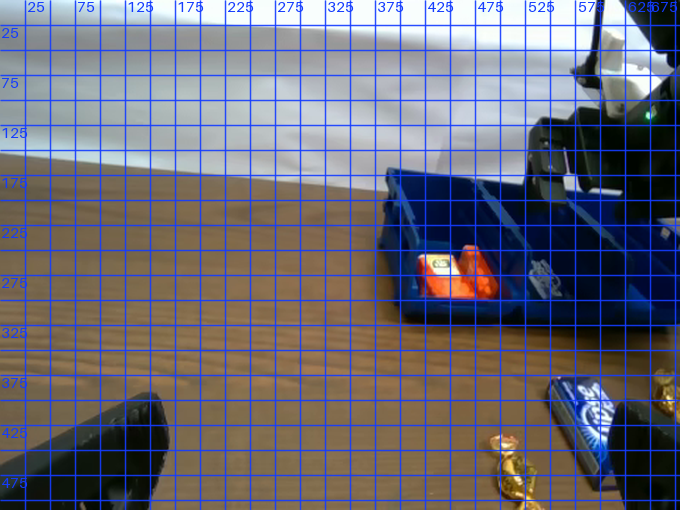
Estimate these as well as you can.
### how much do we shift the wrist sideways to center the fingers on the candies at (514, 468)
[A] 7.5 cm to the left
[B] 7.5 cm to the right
B

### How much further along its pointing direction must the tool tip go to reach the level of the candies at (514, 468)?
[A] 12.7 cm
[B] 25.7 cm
A

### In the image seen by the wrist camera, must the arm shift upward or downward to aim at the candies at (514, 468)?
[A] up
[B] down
B

